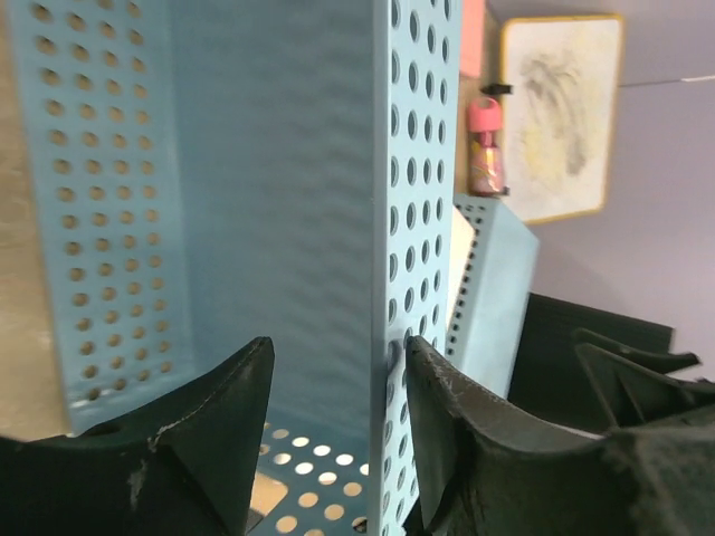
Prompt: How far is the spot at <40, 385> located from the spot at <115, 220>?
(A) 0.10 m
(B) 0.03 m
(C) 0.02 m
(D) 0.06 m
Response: (A) 0.10 m

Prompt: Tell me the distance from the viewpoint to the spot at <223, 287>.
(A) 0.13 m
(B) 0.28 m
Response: (B) 0.28 m

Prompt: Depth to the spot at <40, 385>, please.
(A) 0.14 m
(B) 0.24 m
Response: (B) 0.24 m

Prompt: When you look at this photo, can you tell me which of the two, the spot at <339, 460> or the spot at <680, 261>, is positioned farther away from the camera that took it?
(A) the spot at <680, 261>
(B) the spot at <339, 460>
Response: (A) the spot at <680, 261>

